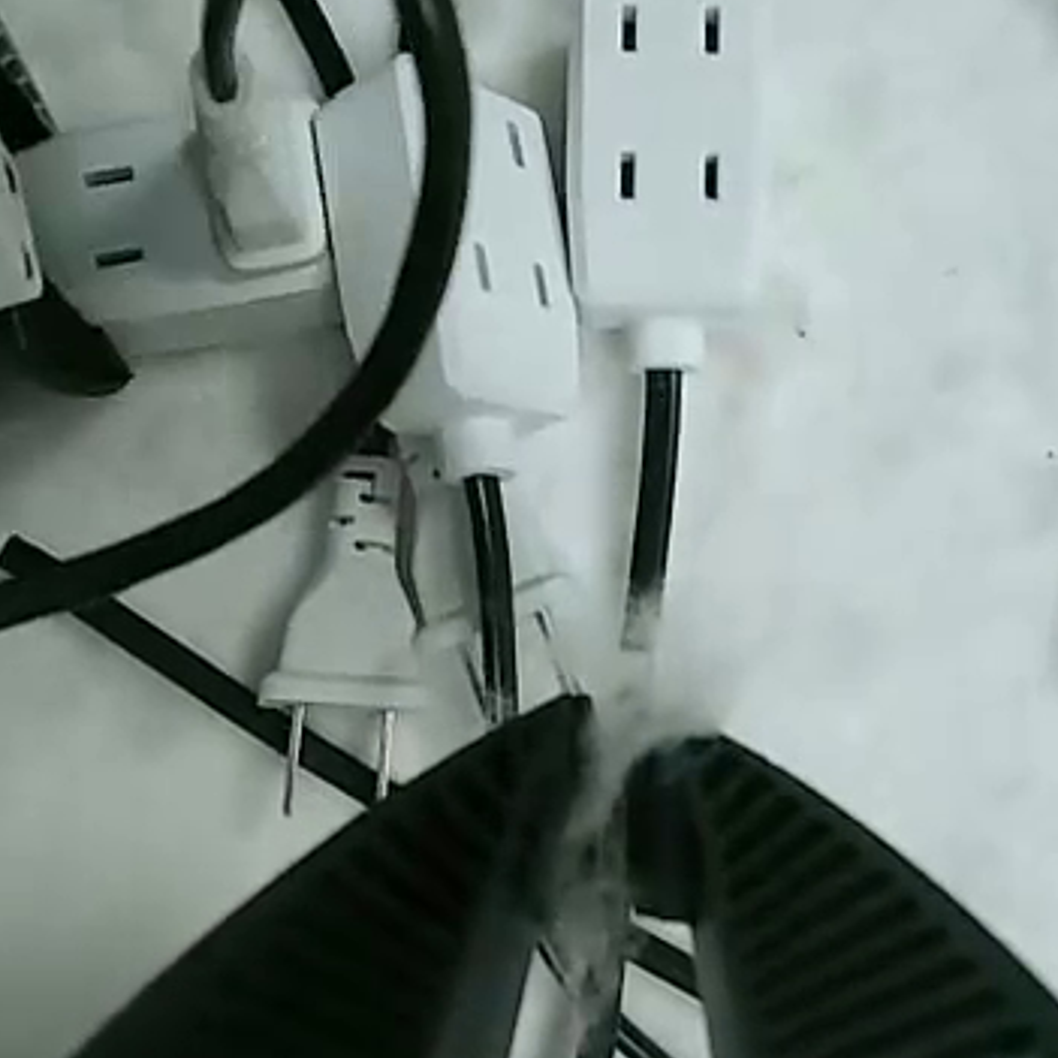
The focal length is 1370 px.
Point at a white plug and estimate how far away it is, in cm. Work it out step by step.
Position in the image: (664, 116)
Opposite edges: (568, 174), (764, 174)
Apparent size = 764 - 568 = 196 px
Physical size ≈ 2.8 cm
Distance = focal length * physical size / apparent size = 1370 * 2.8 / 196 = 19.6 cm
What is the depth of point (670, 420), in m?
0.202
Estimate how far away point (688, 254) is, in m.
0.194
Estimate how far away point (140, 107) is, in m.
0.213
